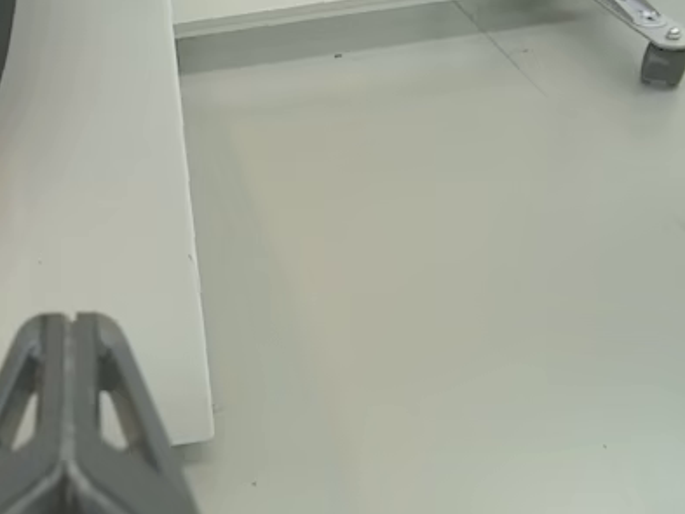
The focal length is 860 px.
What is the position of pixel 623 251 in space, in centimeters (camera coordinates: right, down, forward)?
(23.4, -0.2, 84.7)

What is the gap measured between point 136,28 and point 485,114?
67.0 cm

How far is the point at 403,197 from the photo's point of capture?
3.030ft

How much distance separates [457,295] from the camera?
79.8 cm

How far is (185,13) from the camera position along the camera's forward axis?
1037 mm

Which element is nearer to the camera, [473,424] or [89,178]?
[89,178]

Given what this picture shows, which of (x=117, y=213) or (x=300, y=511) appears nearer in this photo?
(x=117, y=213)

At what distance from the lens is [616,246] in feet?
2.793

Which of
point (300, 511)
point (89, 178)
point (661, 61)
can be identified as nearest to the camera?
point (89, 178)

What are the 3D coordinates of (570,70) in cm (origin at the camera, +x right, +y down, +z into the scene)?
(25.2, -21.3, 112.7)

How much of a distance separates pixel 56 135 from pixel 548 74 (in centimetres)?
78.6

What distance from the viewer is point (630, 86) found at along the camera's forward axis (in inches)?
42.95

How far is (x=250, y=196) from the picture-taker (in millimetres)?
930

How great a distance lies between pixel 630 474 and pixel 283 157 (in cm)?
49.9

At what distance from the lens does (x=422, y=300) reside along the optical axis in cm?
79.3

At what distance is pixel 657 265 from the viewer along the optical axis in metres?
0.829

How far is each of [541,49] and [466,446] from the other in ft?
2.170

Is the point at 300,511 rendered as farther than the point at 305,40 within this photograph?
No

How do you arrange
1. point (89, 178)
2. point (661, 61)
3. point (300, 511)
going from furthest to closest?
point (661, 61) > point (300, 511) > point (89, 178)

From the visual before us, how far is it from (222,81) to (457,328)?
0.540m

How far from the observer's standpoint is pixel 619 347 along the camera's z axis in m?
0.748

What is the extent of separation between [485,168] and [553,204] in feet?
0.288

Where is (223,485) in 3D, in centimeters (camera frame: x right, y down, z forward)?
(-8.3, 16.5, 62.1)
